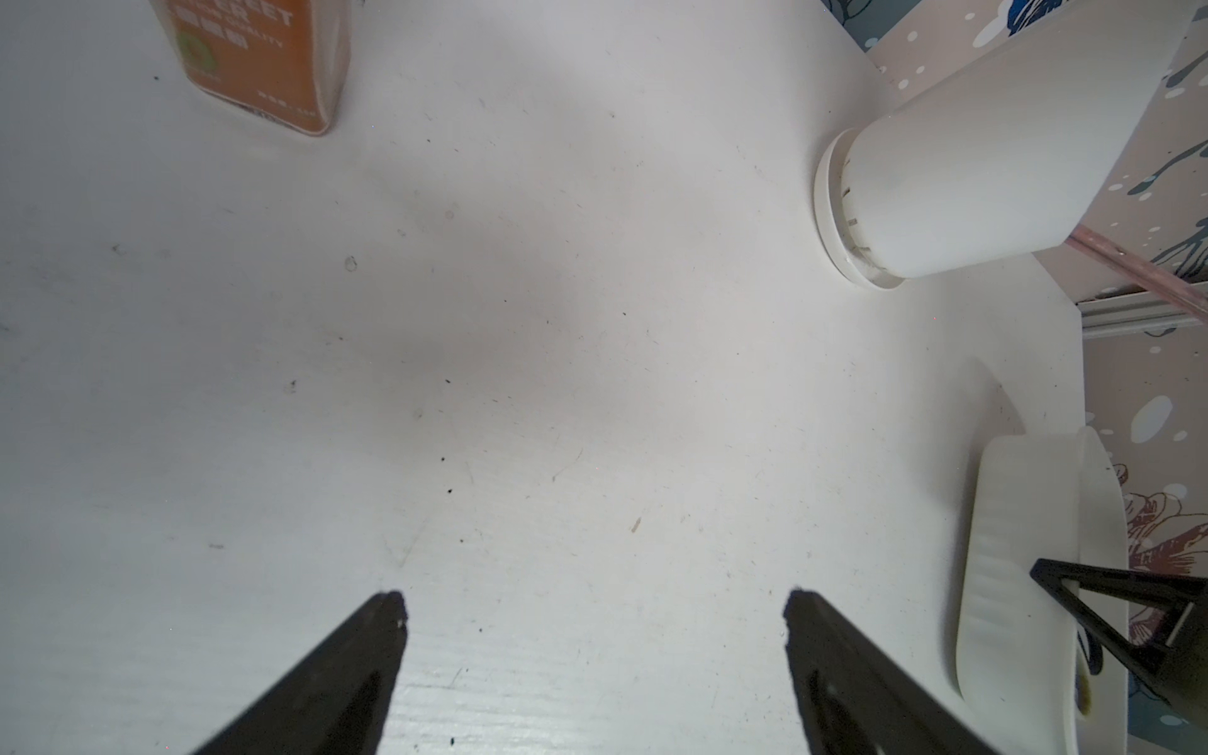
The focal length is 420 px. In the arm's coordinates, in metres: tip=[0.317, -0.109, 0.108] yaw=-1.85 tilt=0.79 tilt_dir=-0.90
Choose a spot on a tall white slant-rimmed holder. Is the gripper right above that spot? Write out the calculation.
Tall white slant-rimmed holder: at (962, 182)
Spot straight below the gripper: (482, 529)
Error right in the image ~ 0.250 m
Error up in the image ~ 0.172 m
Image right, in the arm's axes = (cos(yaw), sin(yaw)) = (cos(-1.85), sin(-1.85)) = (-0.276, -0.961)
Image up, in the arm's axes = (-sin(yaw), cos(yaw)) = (0.961, -0.276)
Move = error right * image right + error up * image up = 0.250 * (-0.276, -0.961) + 0.172 * (0.961, -0.276) = (0.096, -0.288) m
New position = tip + move = (0.317, -0.109) + (0.096, -0.288) = (0.413, -0.397) m
Length of the move = sqrt(0.096**2 + (-0.288)**2) = 0.304 m
Lined up (within 0.02 m)? 0.304 >= 0.02, so no
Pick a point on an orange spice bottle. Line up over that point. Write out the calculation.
Orange spice bottle: at (262, 53)
Spot straight below the gripper: (482, 529)
Error right in the image ~ -0.080 m
Error up in the image ~ 0.142 m
Image right, in the arm's axes = (cos(yaw), sin(yaw)) = (cos(-1.85), sin(-1.85)) = (-0.276, -0.961)
Image up, in the arm's axes = (-sin(yaw), cos(yaw)) = (0.961, -0.276)
Move = error right * image right + error up * image up = -0.080 * (-0.276, -0.961) + 0.142 * (0.961, -0.276) = (0.159, 0.038) m
New position = tip + move = (0.317, -0.109) + (0.159, 0.038) = (0.476, -0.071) m
Length of the move = sqrt(0.159**2 + 0.038**2) = 0.163 m
Lined up before the move (within 0.02 m)? 0.163 >= 0.02, so no
